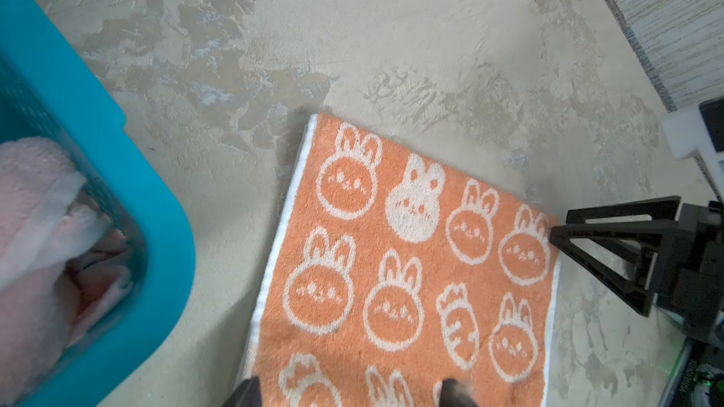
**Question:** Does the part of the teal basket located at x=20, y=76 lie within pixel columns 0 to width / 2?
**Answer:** yes

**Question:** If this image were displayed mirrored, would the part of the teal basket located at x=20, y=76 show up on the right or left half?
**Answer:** right

